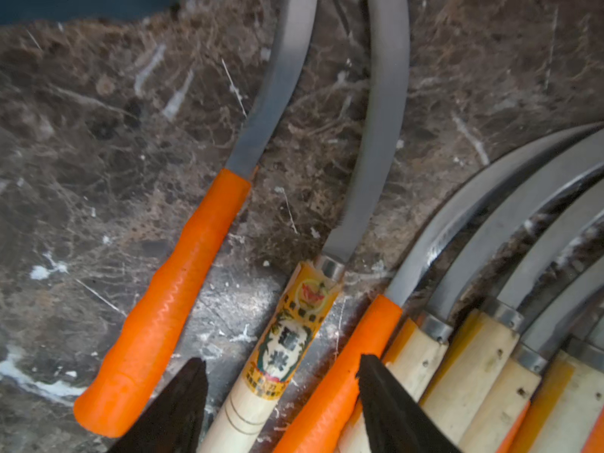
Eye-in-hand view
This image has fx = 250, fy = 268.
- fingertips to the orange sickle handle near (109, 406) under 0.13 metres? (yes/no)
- yes
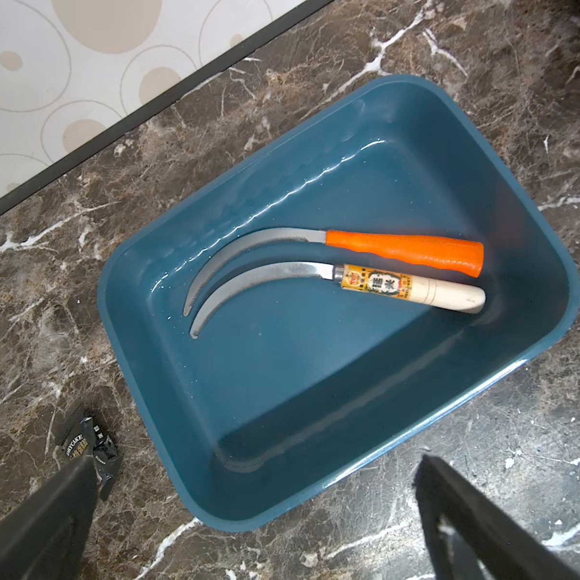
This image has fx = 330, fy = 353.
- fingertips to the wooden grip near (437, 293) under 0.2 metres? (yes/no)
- no
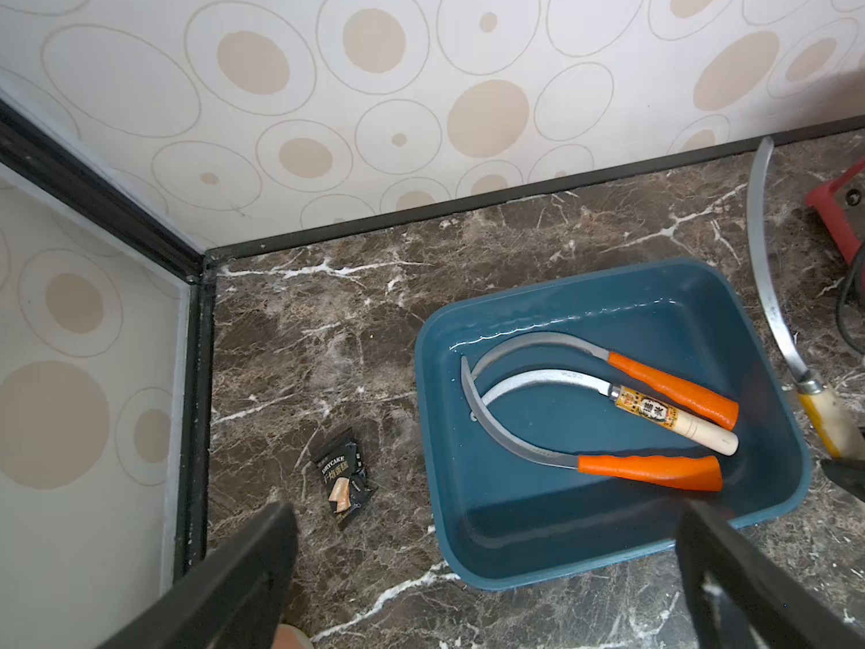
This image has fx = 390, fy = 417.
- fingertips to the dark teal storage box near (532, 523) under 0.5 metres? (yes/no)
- yes
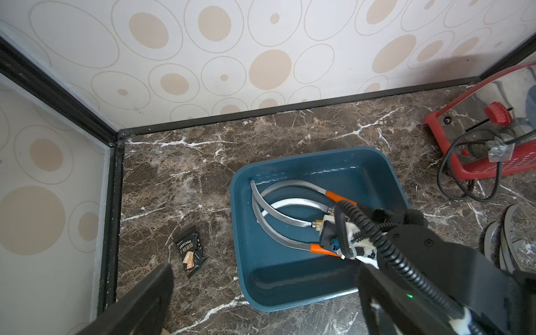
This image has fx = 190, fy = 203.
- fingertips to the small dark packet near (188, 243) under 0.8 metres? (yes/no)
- yes
